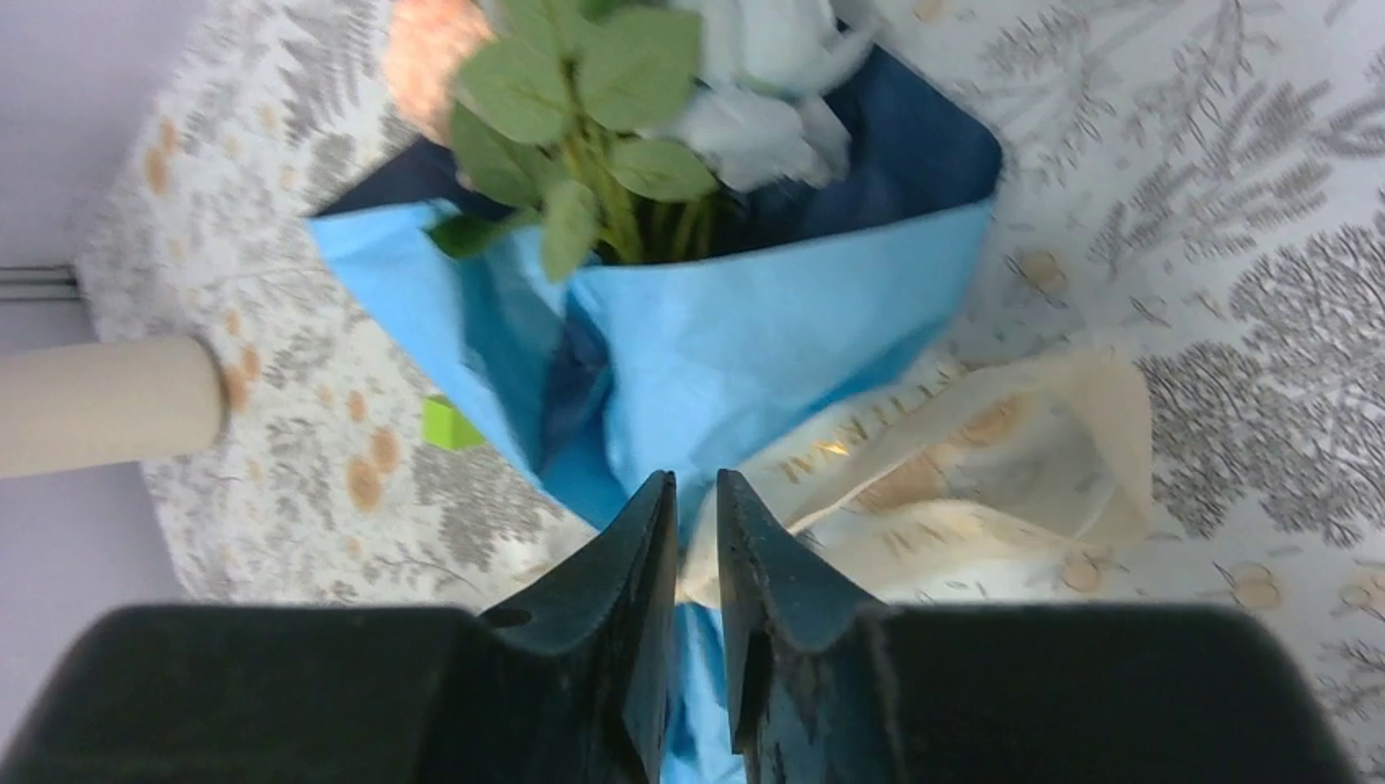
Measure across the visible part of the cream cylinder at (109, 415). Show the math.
Actual size ≈ 8.8 cm
Endpoints: (100, 344), (115, 460)
Size in pixels = √((115 − 100)² + (460 − 344)²) = 117 px
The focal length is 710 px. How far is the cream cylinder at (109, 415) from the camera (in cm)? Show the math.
Distance = focal length × actual size / size in pixels = 710 × 8.8 / 117 = 53.4 cm
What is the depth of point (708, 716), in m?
0.257
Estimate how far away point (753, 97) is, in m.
0.204
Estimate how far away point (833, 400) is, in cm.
23.3
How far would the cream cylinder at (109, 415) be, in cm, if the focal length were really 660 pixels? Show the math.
Distance = focal length × actual size / size in pixels = 660 × 8.8 / 117 = 49.6 cm
